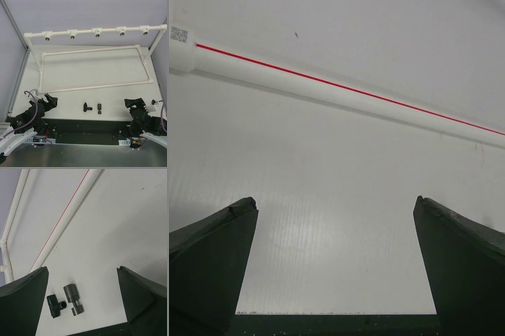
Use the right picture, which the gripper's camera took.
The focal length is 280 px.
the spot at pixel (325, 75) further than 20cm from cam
yes

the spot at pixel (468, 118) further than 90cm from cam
no

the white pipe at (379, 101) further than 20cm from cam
yes

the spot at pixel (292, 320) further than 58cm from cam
no

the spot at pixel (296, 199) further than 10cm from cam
yes

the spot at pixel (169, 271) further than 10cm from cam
no

